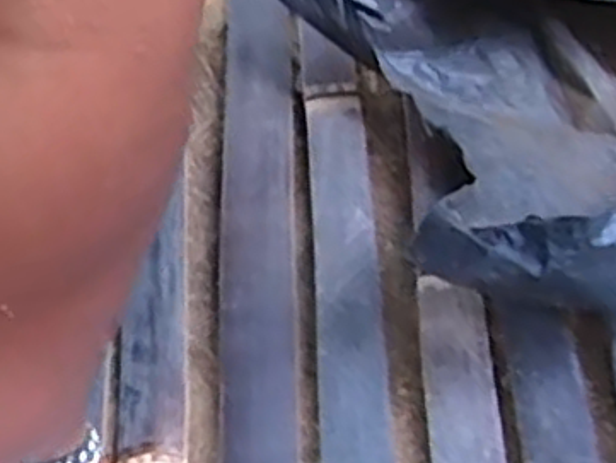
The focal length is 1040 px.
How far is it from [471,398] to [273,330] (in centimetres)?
9.5

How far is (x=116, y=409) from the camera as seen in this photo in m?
0.46

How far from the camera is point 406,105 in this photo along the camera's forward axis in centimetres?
56.5

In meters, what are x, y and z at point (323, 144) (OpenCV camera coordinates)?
(0.009, -0.045, 0.546)

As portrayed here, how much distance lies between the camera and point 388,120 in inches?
22.43

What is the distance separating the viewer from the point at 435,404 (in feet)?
1.47

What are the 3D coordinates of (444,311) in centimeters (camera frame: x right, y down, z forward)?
(6.3, 3.7, 47.4)

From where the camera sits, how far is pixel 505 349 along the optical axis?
0.46 meters

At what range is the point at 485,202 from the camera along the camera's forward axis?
1.508 ft

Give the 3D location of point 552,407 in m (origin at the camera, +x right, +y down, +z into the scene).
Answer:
(0.105, 0.075, 0.440)

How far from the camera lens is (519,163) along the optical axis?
0.50 m

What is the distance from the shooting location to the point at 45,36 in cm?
22.3

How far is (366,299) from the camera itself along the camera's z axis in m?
0.48
